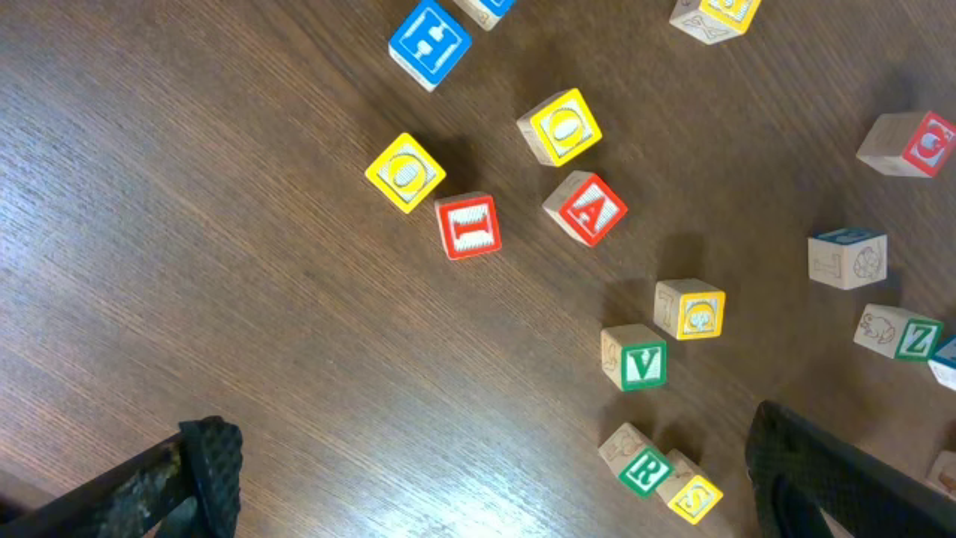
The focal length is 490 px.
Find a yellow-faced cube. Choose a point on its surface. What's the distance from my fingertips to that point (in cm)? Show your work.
Where the fingertips would meet: at (473, 441), depth ≈ 9.5 cm
Yellow-faced cube: at (407, 174), depth ≈ 24.9 cm
Forward = object depth − fingertip depth = 24.9 − 9.5 = 15.4 cm
Right of the fingertips ≈ -3.6 cm
Down from the fingertips ≈ -8.3 cm
Distance = √(forward² + right² + down²) = √(15.4² + (-3.6)² + (-8.3)²) = 17.9 cm
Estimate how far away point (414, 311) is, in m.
0.299
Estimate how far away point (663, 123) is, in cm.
29.5
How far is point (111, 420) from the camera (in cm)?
28.6
